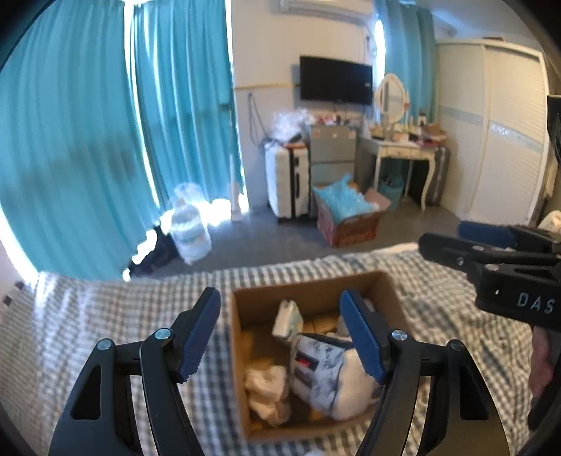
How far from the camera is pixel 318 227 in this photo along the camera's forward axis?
1.728 meters

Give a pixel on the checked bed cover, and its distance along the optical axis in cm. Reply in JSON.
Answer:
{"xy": [105, 309], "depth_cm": 32.4}

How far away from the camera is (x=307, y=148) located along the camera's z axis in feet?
4.999

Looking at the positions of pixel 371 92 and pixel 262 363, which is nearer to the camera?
pixel 262 363

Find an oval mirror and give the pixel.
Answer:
(391, 96)

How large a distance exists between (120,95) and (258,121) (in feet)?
4.035

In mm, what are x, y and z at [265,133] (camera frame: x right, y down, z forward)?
(-113, -890, 1725)

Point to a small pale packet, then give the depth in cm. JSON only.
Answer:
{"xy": [288, 317], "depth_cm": 26.4}

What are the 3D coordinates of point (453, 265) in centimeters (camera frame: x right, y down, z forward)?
(9.8, 1.6, 9.1)

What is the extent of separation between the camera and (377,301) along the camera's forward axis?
28.6cm

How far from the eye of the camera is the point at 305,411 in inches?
8.39

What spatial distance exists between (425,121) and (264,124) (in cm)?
173.6

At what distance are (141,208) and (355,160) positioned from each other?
75.10 inches

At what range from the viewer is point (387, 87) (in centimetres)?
148.7

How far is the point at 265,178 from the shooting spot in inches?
77.03

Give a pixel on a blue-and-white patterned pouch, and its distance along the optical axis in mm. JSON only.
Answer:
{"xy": [321, 368], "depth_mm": 196}

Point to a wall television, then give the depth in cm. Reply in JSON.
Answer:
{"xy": [336, 84], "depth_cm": 148.2}

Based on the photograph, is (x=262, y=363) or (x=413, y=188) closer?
(x=262, y=363)

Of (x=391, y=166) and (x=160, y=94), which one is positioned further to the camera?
(x=391, y=166)

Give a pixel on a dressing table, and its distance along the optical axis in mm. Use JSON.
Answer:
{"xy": [403, 151], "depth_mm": 1540}

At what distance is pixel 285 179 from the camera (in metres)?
1.582

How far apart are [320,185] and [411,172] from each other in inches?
47.22

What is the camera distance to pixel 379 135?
160.5cm
